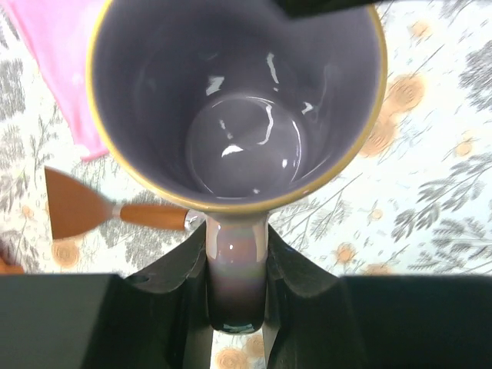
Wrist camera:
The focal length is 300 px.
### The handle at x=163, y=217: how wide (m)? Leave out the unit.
0.022

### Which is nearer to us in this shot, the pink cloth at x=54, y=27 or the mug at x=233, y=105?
mug

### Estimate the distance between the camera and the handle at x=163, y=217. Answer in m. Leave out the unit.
0.299

